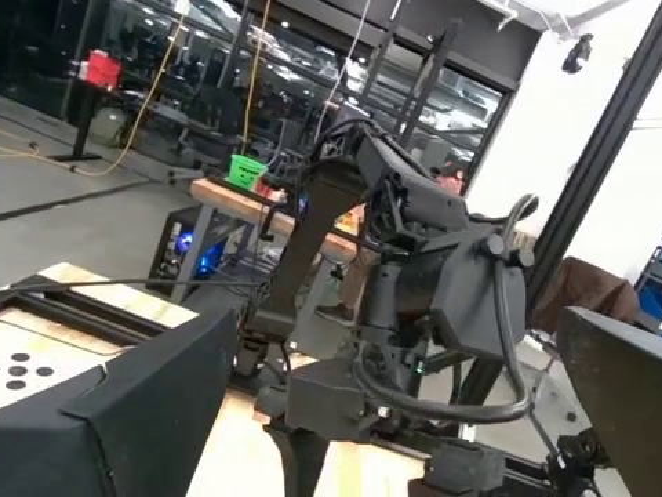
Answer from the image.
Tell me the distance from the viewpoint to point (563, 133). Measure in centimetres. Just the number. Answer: 389.9
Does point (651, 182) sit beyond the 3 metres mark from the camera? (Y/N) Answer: Y
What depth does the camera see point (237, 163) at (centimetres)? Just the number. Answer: 203.8
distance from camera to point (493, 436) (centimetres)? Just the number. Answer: 248.3
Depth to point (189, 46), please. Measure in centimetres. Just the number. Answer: 427.5
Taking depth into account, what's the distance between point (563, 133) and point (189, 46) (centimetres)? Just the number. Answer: 354.3
